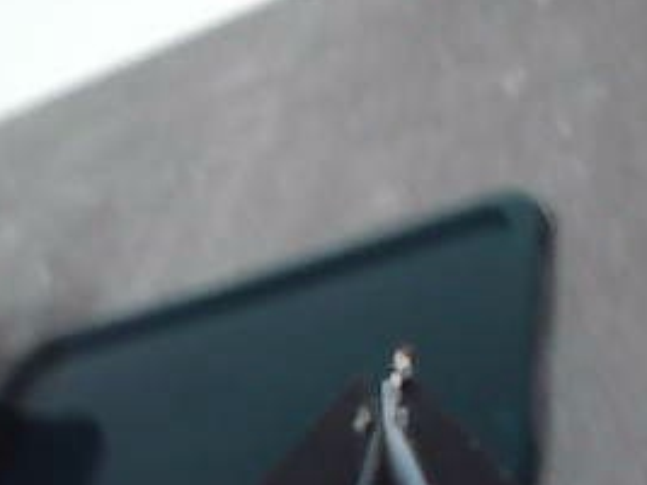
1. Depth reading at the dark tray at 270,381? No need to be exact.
41 centimetres.
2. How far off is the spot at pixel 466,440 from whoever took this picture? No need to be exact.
Somewhere near 11 centimetres.
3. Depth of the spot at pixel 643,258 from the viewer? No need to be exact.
Looks like 36 centimetres.
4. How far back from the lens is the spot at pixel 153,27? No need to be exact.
I'd estimate 81 centimetres.
